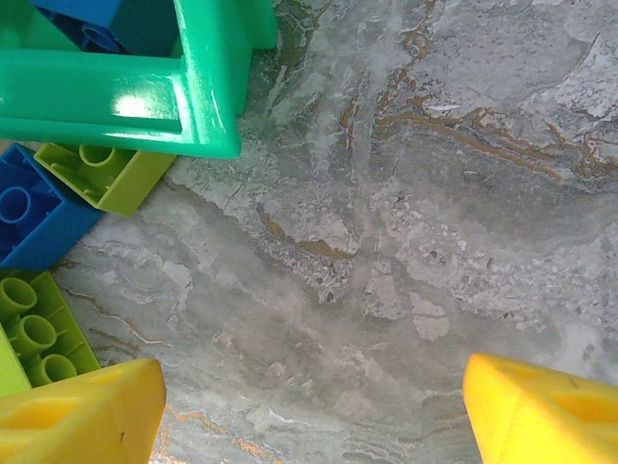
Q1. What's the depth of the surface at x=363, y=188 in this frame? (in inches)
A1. 5.4

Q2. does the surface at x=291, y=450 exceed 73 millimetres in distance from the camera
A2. Yep.

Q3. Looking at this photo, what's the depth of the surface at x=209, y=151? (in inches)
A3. 4.5

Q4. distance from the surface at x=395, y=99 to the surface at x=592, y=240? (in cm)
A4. 8.3

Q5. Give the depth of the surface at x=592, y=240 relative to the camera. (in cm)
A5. 12.4

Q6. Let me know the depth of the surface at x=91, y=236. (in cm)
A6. 14.8

